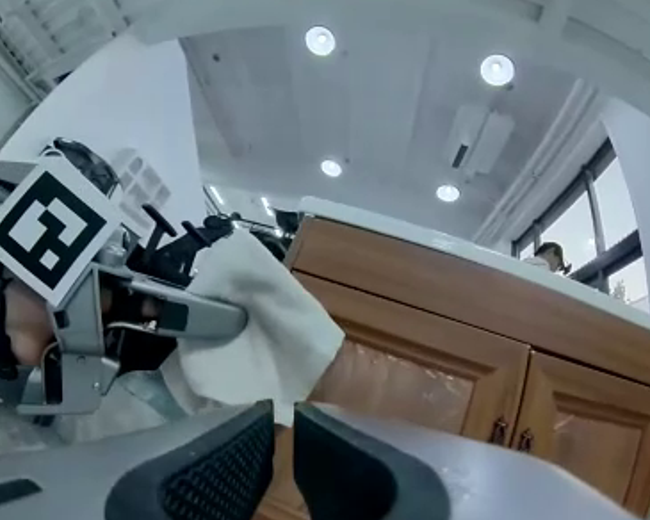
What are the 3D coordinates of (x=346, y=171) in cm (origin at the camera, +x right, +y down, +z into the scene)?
(66.3, -258.9, 774.2)

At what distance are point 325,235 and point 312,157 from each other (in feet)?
26.060

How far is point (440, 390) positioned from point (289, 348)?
16.2 cm

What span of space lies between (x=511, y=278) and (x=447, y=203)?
7.962 meters

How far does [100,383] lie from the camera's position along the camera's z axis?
0.141m

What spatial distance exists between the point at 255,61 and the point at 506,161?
6186mm

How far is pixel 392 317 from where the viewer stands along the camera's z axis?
0.277 m

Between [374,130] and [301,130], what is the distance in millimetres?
1987

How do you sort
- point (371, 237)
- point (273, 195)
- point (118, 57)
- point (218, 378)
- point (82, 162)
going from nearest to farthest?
point (218, 378)
point (371, 237)
point (82, 162)
point (118, 57)
point (273, 195)

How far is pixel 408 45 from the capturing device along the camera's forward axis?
14.043 ft

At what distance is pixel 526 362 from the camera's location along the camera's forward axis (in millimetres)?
249

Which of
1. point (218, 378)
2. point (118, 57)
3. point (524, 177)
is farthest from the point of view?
point (524, 177)

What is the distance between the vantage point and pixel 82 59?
7.273 feet

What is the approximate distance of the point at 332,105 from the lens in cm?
603.4

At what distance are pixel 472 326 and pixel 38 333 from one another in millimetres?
378

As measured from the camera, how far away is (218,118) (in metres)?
7.196

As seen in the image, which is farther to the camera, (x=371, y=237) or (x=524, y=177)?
(x=524, y=177)

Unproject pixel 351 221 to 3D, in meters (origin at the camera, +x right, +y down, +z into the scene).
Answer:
(0.032, -0.046, 0.321)

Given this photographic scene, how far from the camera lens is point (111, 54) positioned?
6.515 ft

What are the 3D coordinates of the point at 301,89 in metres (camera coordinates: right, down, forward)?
(-0.454, -4.092, 5.823)

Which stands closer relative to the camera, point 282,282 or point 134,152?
point 282,282

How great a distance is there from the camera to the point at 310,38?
4.435 m

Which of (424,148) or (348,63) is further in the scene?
(424,148)
